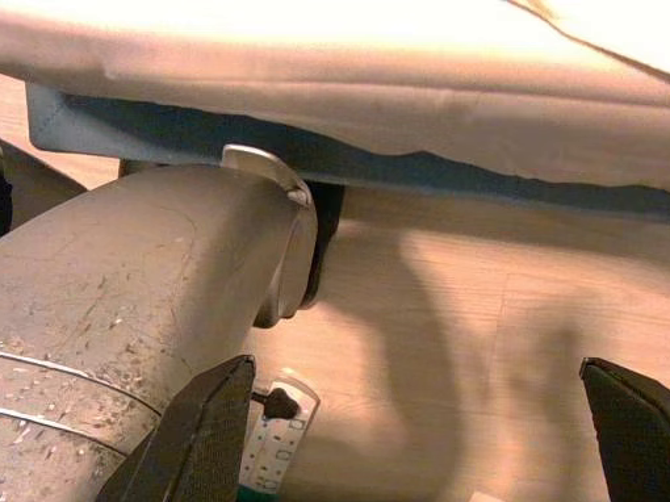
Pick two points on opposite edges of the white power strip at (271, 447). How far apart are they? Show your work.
Actual span ~ 15.5 cm
Edge pixels: (253, 491), (300, 381)
Apparent span = sqrt((300 - 253)**2 + (491 - 381)**2) = 120 px
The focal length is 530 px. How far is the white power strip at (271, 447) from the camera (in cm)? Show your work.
Depth = focal length * actual span / apparent span = 530 * 15.5 / 120 = 68.5 cm
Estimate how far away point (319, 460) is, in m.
0.670
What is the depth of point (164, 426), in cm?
8.2
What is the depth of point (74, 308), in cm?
12.6
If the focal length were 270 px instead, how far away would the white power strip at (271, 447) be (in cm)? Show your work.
Depth = focal length * actual span / apparent span = 270 * 15.5 / 120 = 34.9 cm
